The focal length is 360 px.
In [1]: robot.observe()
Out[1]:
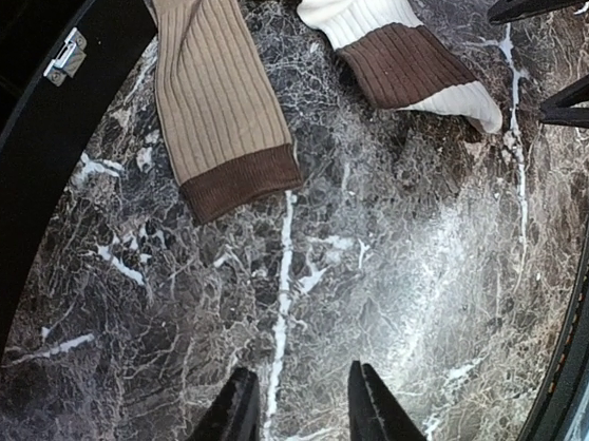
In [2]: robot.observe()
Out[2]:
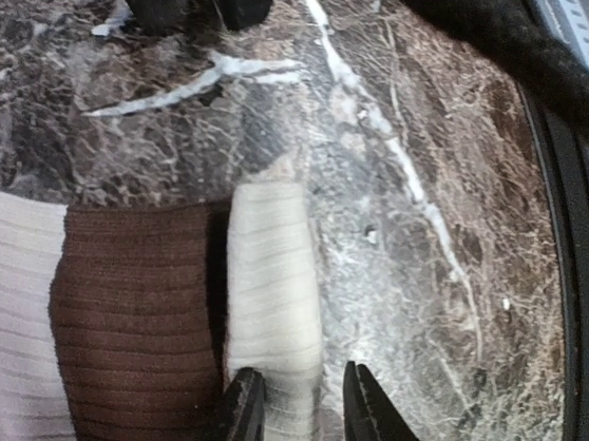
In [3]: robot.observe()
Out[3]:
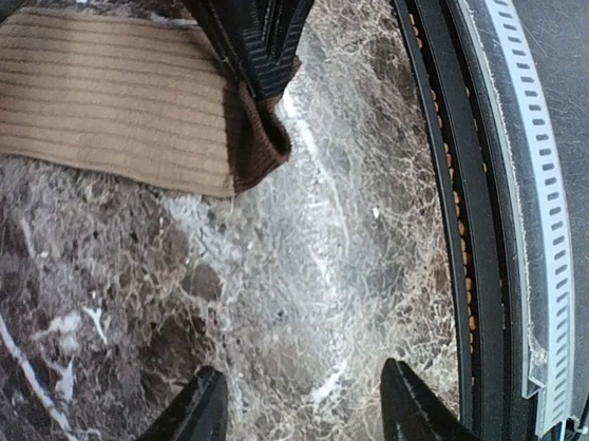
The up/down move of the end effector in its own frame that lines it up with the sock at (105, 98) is 6.6 centimetres up.
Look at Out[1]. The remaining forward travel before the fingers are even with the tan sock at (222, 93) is 16.7 centimetres.
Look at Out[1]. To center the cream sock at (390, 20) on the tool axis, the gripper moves 6.3 centimetres right and 10.2 centimetres up.
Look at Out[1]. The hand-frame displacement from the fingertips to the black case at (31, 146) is 15.1 centimetres left, 4.2 centimetres up and 9.6 centimetres forward.
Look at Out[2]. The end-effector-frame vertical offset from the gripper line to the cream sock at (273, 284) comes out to 2.9 centimetres up.
